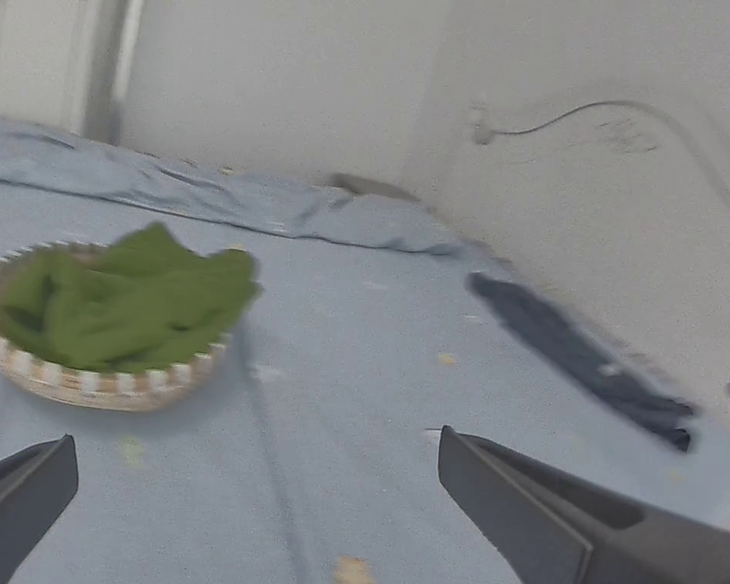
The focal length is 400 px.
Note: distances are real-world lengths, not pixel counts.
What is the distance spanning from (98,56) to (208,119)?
63.9 centimetres

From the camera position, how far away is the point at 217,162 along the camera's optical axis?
5.804ft

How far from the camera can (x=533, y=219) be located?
140.9 cm

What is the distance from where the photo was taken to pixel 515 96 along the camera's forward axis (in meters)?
1.50

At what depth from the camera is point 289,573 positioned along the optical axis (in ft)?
0.89

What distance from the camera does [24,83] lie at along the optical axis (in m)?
0.86

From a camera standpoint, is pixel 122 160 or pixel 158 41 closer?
pixel 122 160

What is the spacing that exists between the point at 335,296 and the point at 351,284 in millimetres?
84

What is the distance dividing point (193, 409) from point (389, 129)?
2.02 m

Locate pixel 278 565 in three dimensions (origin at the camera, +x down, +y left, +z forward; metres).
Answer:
(0.214, 0.055, 0.274)

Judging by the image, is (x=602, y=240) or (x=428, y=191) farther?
(x=428, y=191)

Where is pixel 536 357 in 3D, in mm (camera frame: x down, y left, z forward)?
(135, -353, 817)

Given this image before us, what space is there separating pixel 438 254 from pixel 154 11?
5.115 feet

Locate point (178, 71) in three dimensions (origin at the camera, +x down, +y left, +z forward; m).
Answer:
(-0.999, 0.807, 1.482)

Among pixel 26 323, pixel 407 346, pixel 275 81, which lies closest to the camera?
pixel 26 323

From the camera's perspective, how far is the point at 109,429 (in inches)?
11.95

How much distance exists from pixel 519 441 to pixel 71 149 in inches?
42.71

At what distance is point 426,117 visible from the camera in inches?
80.93

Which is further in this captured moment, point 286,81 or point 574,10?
point 286,81

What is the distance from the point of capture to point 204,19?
1417 millimetres

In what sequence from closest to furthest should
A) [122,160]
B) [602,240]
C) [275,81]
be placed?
[122,160] < [602,240] < [275,81]

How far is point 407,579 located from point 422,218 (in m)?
1.11

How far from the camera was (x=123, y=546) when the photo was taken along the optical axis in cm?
22.8
